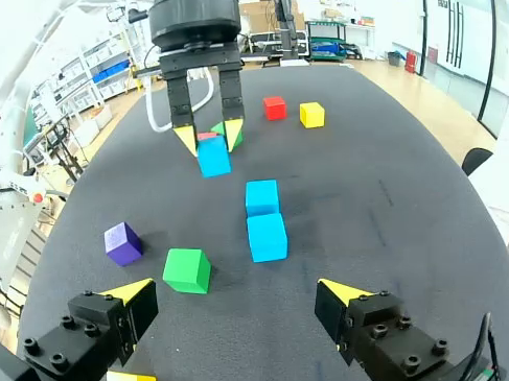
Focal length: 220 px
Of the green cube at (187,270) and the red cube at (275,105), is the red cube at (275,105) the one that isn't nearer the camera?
yes
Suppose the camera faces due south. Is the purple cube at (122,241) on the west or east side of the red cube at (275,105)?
east
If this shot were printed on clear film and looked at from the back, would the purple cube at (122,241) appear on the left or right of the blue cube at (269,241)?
right
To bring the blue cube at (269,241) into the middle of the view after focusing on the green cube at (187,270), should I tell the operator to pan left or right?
right
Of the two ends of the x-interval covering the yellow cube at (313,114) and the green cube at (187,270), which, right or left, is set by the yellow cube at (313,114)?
right
